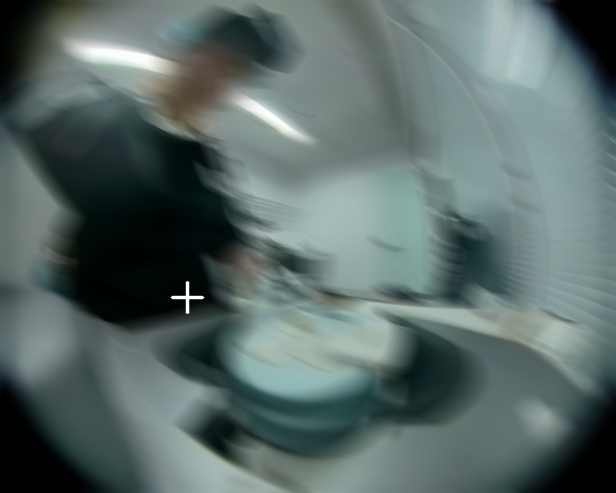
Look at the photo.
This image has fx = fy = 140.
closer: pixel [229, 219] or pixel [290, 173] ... pixel [229, 219]
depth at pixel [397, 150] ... 2.02 m
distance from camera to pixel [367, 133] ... 2.37 m
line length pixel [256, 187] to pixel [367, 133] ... 2.71 m
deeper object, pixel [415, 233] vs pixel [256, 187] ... pixel [256, 187]
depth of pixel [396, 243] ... 2.14 m
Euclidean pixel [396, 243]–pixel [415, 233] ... 0.34 m
